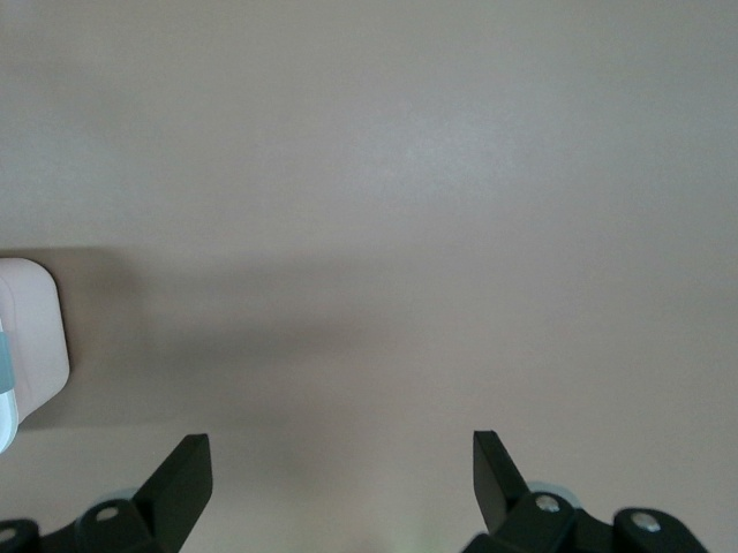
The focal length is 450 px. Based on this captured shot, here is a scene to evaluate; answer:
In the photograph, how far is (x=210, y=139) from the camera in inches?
22.24

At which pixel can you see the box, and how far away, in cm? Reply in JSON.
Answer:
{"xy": [29, 346], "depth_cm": 51.6}

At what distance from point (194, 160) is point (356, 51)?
0.247 m

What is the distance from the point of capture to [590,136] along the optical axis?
0.560 m

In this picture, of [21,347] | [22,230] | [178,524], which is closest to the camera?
[178,524]

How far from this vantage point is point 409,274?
593mm

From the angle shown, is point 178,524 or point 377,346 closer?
point 178,524

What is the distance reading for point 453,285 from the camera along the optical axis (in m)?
0.595

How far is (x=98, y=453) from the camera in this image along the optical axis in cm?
64.0

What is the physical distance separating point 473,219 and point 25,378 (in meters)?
0.567

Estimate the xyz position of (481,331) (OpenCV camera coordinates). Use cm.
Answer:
(14.9, 7.2, 60.5)

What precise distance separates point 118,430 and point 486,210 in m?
0.598

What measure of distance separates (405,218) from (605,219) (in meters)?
0.262

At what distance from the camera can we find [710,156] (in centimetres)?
56.3

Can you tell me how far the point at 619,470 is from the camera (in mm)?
639

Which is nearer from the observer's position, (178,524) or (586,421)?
(178,524)

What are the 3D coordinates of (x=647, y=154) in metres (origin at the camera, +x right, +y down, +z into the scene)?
(0.351, -0.157, 0.563)

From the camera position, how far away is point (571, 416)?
0.625m
